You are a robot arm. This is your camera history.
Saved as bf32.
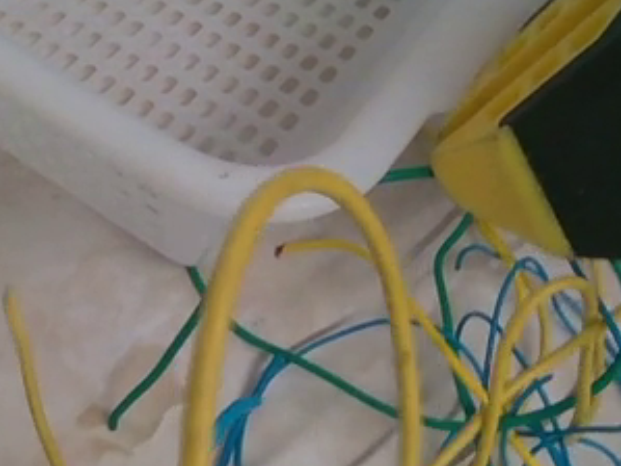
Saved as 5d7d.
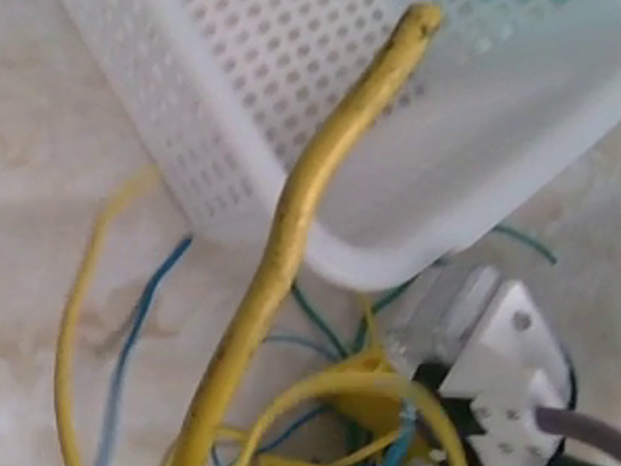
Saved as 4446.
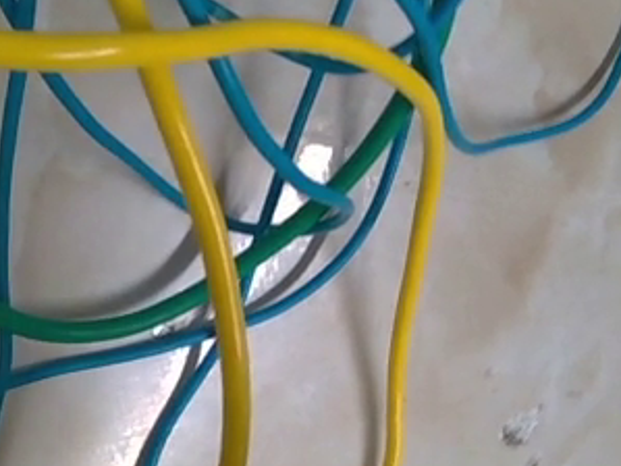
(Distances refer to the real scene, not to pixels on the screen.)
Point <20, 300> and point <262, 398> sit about 4.2 cm from each other.
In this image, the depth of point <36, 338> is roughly 10.2 cm.
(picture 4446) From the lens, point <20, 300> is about 10.7 cm away.
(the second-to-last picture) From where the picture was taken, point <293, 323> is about 37.7 cm away.
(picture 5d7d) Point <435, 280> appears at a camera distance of 29.2 cm.
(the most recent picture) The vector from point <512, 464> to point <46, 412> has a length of 9.0 cm.
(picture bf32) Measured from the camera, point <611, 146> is 17.8 cm away.
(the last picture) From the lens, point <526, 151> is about 15.2 cm away.
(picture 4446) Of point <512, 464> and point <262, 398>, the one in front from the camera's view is point <262, 398>.
